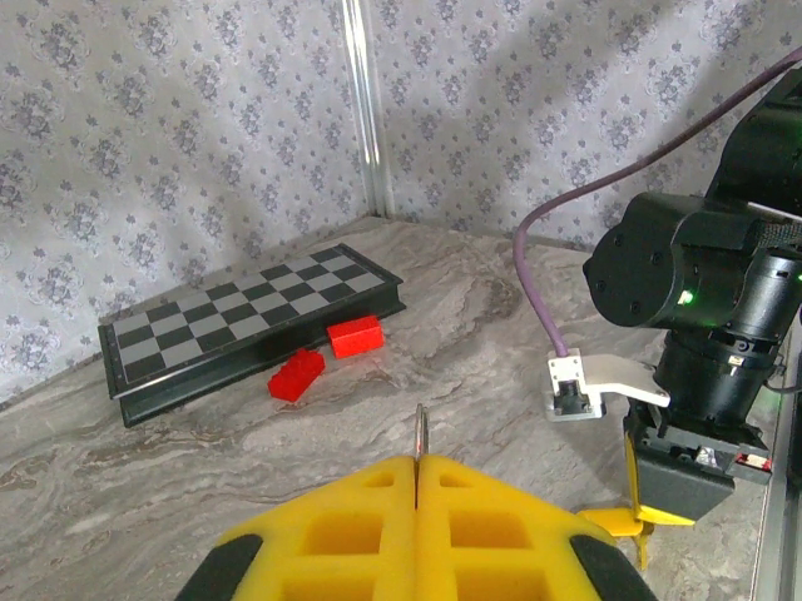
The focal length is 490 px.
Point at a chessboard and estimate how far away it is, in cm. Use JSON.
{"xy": [171, 353], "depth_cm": 55.4}
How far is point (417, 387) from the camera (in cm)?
51.9
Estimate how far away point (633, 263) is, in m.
0.254
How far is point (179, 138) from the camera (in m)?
0.701
